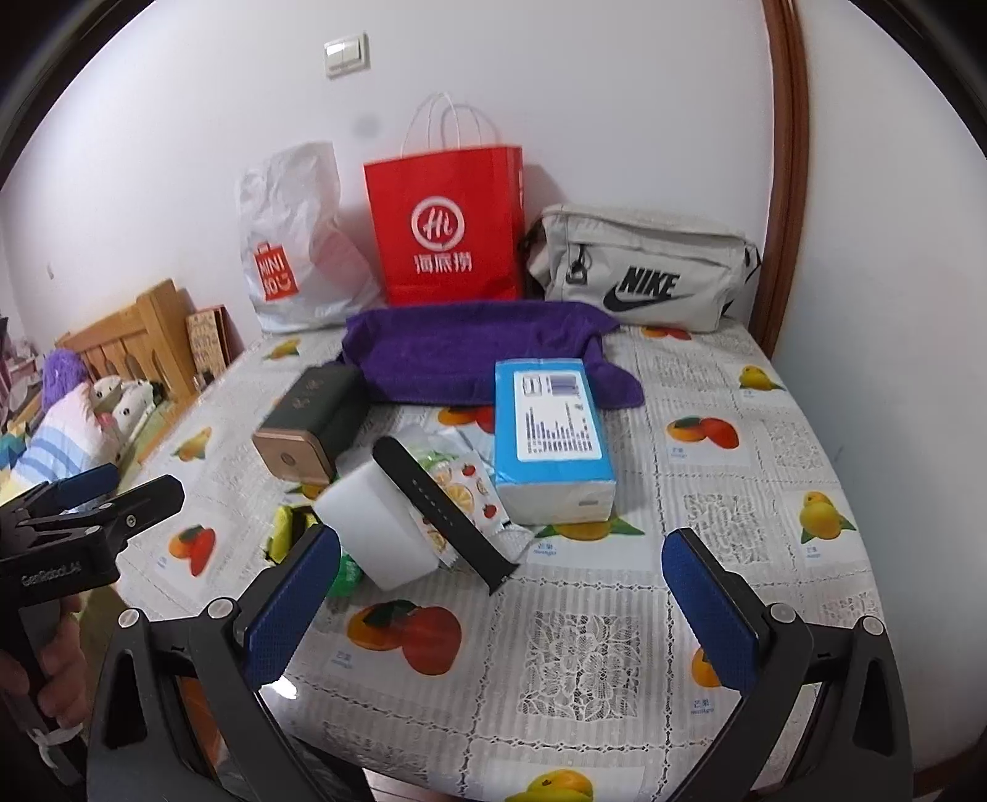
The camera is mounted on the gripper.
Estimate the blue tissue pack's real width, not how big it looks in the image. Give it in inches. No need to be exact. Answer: 3
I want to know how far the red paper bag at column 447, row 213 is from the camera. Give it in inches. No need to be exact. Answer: 20
